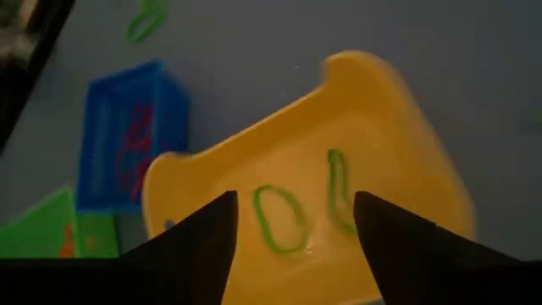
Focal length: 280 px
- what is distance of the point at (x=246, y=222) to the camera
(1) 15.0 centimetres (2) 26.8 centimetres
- 2
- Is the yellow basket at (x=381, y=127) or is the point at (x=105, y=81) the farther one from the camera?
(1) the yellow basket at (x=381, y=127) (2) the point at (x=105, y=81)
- 2
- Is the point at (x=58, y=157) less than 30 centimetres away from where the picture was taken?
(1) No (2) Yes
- 1
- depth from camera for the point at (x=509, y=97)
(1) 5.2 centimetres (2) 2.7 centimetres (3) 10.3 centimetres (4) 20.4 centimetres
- 4
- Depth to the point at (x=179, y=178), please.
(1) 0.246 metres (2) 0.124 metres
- 1
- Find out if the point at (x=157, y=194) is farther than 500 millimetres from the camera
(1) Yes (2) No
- 2
